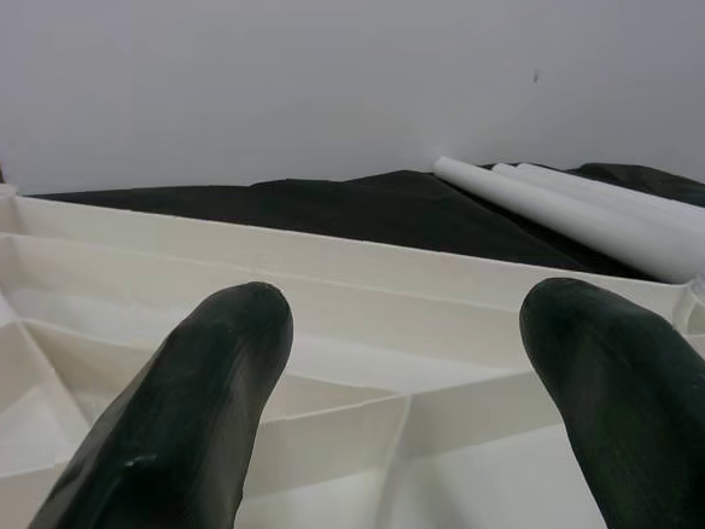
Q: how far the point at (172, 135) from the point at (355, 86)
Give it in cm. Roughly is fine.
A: Around 18 centimetres, point to point.
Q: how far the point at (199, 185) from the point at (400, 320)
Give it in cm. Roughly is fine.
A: Around 31 centimetres, point to point.
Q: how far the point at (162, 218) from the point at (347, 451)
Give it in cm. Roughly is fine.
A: Around 23 centimetres, point to point.
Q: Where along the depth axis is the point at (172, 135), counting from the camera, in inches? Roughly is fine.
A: Somewhere near 18 inches.
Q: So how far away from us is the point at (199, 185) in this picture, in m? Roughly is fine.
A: 0.48 metres.
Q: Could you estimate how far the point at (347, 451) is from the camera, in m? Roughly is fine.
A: I'd say 0.16 metres.
